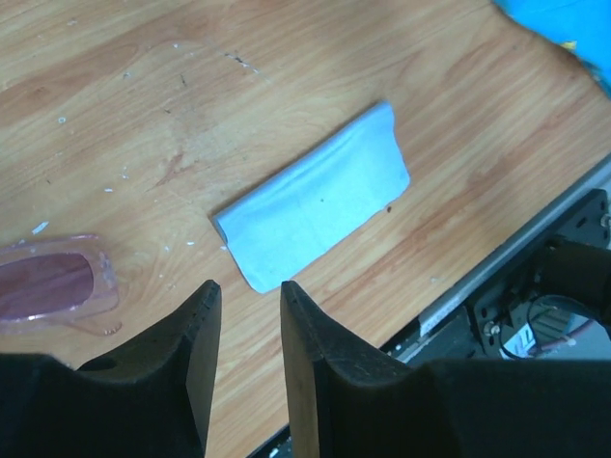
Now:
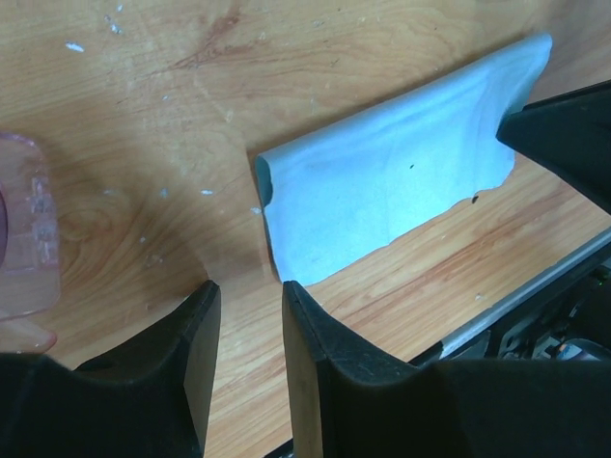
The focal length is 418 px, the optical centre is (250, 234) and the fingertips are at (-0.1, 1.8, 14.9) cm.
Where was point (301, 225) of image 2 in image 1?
[255, 251]
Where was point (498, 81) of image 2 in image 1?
[361, 136]
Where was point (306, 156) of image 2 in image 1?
[240, 211]
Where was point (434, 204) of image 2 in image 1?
[353, 220]
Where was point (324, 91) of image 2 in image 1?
[244, 173]
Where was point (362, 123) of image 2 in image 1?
[271, 184]
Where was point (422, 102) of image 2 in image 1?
[309, 162]
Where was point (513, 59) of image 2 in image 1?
[366, 122]
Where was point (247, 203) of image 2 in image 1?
[217, 245]
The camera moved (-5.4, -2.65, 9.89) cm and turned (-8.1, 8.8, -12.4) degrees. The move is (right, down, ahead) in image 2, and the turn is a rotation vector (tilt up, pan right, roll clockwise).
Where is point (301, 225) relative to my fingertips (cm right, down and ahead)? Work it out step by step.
Match in image 1: (255, 251)
Lens distortion: small
Corrected for the turn = (255, 251) rotated by (8.1, -8.8, 12.4) degrees = (193, 186)
Parallax in x = 193 − 301 = -108 px
Pixels from centre = 193 − 250 = -57 px
Depth = (focal length × move right − pixels from centre × move ahead) / parallax = (418 × (-5.4) − (-57) × 9.89) / (-108) = (-2257.2 − (-563.73)) / (-108) = -1693.47 / (-108) = 15.7 cm
Right of the camera = (x − centre x) × depth / focal length = (301 − 250) × 15.7 / 418 = 1.9 cm
Down from the camera = (y − centre y) × depth / focal length = (225 − 234) × 15.7 / 418 = -0.3 cm
From the fingertips = (right, down, depth) − fingertips = (1.9, -0.3, 15.7) − (-0.1, 1.8, 14.9) = (2.0, -2.1, 0.8) cm
If I closed now, would that point be between the fingertips? no
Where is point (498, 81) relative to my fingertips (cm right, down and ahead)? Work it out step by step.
Match in image 1: (361, 136)
Lens distortion: small
Corrected for the turn = (361, 136) rotated by (8.1, -8.8, 12.4) degrees = (323, 96)
Parallax in x = 323 − 498 = -175 px
Pixels from centre = 323 − 250 = 73 px
Depth = (focal length × move right − pixels from centre × move ahead) / parallax = (418 × (-5.4) − 73 × 9.89) / (-175) = (-2257.2 − 721.97) / (-175) = -2979.17 / (-175) = 17.0 cm
Right of the camera = (x − centre x) × depth / focal length = (498 − 250) × 17.0 / 418 = 10.1 cm
Down from the camera = (y − centre y) × depth / focal length = (81 − 234) × 17.0 / 418 = -6.2 cm
From the fingertips = (right, down, depth) − fingertips = (10.1, -6.2, 17.0) − (-0.1, 1.8, 14.9) = (10.2, -8.0, 2.1) cm
If I closed now, would that point be between the fingertips? no
